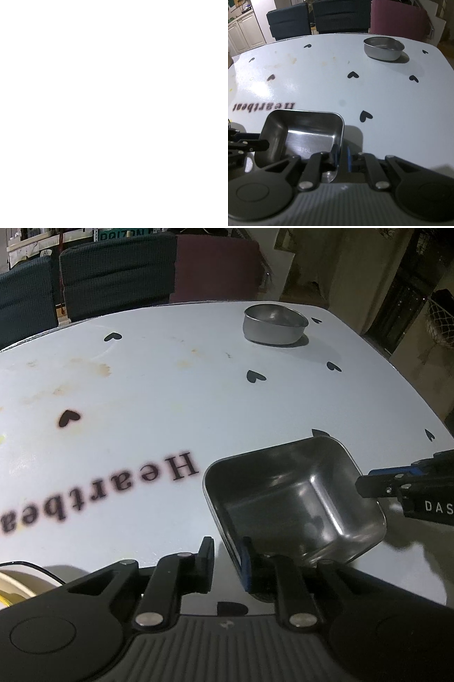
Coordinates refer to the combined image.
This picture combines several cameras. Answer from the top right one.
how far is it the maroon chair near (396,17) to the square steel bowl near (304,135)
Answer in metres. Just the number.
1.714

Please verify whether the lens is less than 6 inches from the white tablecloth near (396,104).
No

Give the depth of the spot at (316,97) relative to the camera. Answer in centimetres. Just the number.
26.3

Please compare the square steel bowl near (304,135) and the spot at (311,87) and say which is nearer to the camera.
square steel bowl near (304,135)

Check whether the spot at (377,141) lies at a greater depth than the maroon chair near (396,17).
No

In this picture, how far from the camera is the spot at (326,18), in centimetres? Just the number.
68.3

